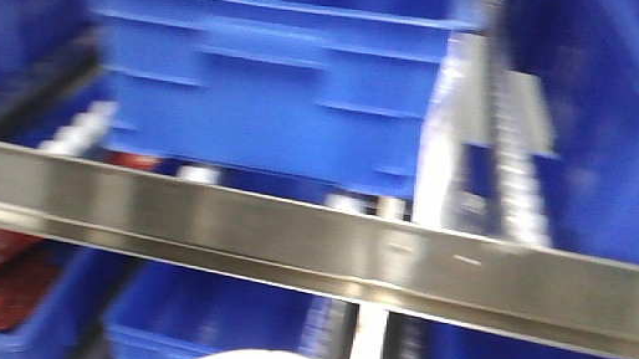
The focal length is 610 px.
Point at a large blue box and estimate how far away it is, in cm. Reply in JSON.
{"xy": [280, 75], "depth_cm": 52.8}
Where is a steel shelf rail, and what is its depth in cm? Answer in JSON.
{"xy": [545, 296], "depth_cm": 54.4}
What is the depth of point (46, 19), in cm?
79.3
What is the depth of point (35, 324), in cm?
90.8
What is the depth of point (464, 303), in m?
0.567
